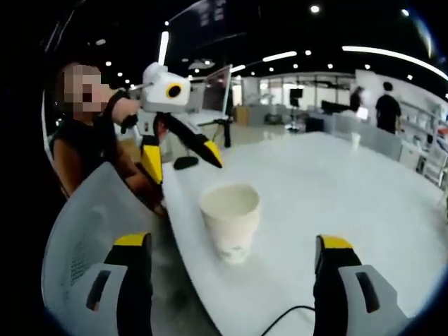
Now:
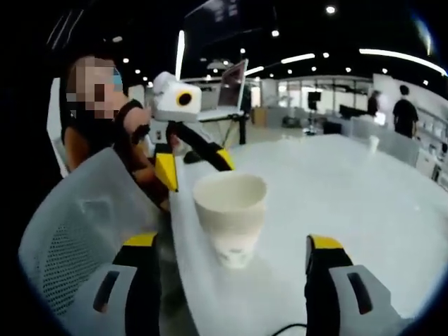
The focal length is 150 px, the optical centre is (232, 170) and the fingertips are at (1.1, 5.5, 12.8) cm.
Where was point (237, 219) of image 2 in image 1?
[237, 224]
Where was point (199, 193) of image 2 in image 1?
[202, 203]
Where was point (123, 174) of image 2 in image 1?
[119, 186]
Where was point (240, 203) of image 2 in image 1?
[238, 210]
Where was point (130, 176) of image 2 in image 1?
[124, 183]
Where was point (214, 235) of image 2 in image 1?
[217, 237]
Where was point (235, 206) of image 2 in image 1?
[233, 213]
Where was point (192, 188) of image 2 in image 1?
[192, 196]
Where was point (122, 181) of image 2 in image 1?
[118, 191]
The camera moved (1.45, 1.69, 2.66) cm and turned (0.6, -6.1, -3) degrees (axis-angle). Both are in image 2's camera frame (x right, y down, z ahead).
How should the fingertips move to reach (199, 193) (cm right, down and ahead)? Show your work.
In image 1: (202, 203)
Lens distortion: small
Corrected for the turn = (202, 203) rotated by (-0.6, 6.1, 3) degrees = (217, 203)
Shift in x = 217 - 199 = 18 px
Pixels from centre = 217 - 232 = -15 px
Depth = (focal length × move right - pixels from centre × move ahead) / shift = (150 × 1.45 - (-15) × 2.66) / 18 = (217.5 - (-39.9)) / 18 = 257.4 / 18 = 14.3 cm
Right of the camera = (x - centre x) × depth / focal length = (199 - 232) × 14.3 / 150 = -3.1 cm
Down from the camera = (y - centre y) × depth / focal length = (193 - 170) × 14.3 / 150 = 2.2 cm
Offset = (right, down, depth) - fingertips = (-3.1, 2.2, 14.3) - (1.1, 5.5, 12.8) = (-4.2, -3.3, 1.5) cm
Between the fingers? no
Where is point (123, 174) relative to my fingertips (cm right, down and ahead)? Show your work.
In image 1: (119, 186)
Lens distortion: noticeable, but triangulation still works here
Corrected for the turn = (119, 186) rotated by (-0.6, 6.1, 3) degrees = (142, 181)
Shift in x = 142 - 123 = 19 px
Pixels from centre = 142 - 232 = -90 px
Depth = (focal length × move right - pixels from centre × move ahead) / shift = (150 × 1.45 - (-90) × 2.66) / 19 = (217.5 - (-239.4)) / 19 = 456.9 / 19 = 24.0 cm
Right of the camera ≈ -21.7 cm
Down from the camera ≈ 0.9 cm
Offset = (right, down, depth) - fingertips = (-21.7, 0.9, 24.0) - (1.1, 5.5, 12.8) = (-22.8, -4.6, 11.2) cm
Between the fingers? no
